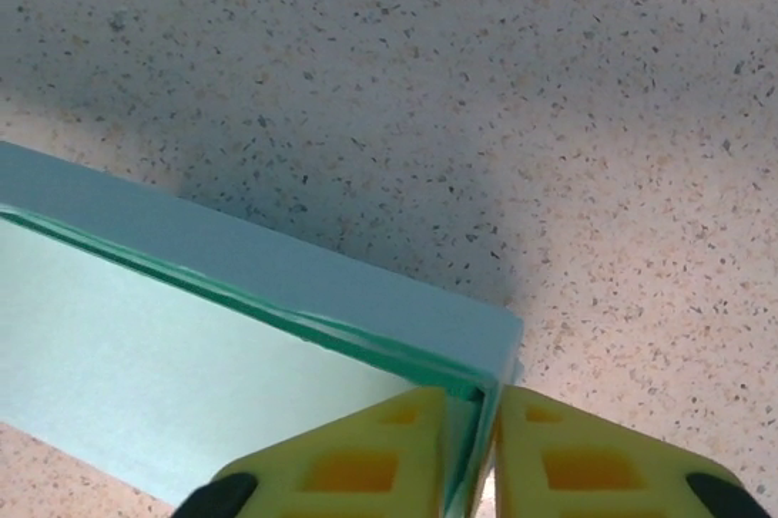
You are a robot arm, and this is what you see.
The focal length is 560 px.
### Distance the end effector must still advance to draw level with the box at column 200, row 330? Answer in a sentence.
Only counting the approach direction, the box at column 200, row 330 is forward of the fingertip plane by 25mm.

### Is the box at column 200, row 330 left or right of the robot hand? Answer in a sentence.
To center on the box at column 200, row 330, the arm must translate left.

